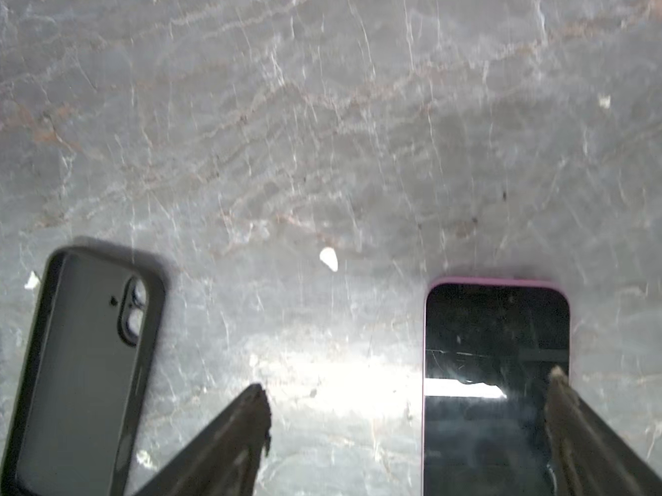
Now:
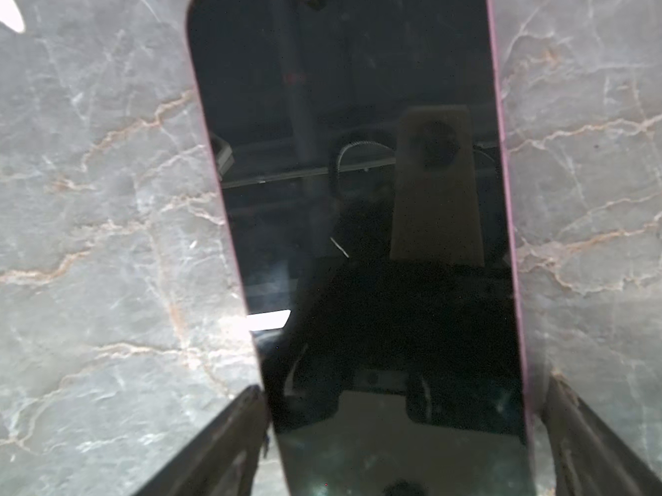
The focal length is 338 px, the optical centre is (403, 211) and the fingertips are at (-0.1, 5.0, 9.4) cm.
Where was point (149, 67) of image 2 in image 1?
[394, 299]
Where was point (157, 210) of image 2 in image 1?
[380, 367]
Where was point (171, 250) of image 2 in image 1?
[381, 391]
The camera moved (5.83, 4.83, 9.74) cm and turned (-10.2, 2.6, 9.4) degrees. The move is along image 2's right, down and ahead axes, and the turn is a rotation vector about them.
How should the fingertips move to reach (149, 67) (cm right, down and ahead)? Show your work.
In image 1: (394, 299)
Lens distortion: small
Without the rotation = (394, 299) rotated by (10.2, -2.6, -9.4) degrees = (388, 239)
Disparity in x = 388 − 149 = 239 px
Pixels from centre = 388 − 403 = -15 px
Depth = (focal length × move right − pixels from centre × move ahead) / disparity = (338 × 5.83 − (-15) × 9.74) / 239 = (1970.54 − (-146.1)) / 239 = 2116.64 / 239 = 8.9 cm
Right of the camera ≈ -6.7 cm
Down from the camera ≈ -3.6 cm
Offset = (right, down, depth) − fingertips = (-6.7, -3.6, 8.9) − (-0.1, 5.0, 9.4) = (-6.6, -8.6, -0.5) cm
Would closing now pinch that exact spot? no
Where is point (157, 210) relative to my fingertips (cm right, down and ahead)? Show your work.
In image 1: (380, 367)
Lens distortion: small
Without the rotation = (380, 367) rotated by (10.2, -2.6, -9.4) degrees = (386, 302)
Disparity in x = 386 − 157 = 229 px
Pixels from centre = 386 − 403 = -17 px
Depth = (focal length × move right − pixels from centre × move ahead) / disparity = (338 × 5.83 − (-17) × 9.74) / 229 = (1970.54 − (-165.58)) / 229 = 2136.12 / 229 = 9.3 cm
Right of the camera = (x − centre x) × depth / focal length = (157 − 403) × 9.3 / 338 = -6.8 cm
Down from the camera = (y − centre y) × depth / focal length = (210 − 211) × 9.3 / 338 = 0.0 cm
Offset = (right, down, depth) − fingertips = (-6.8, 0.0, 9.3) − (-0.1, 5.0, 9.4) = (-6.7, -5.0, -0.1) cm
Would closing now pinch that exact spot? no
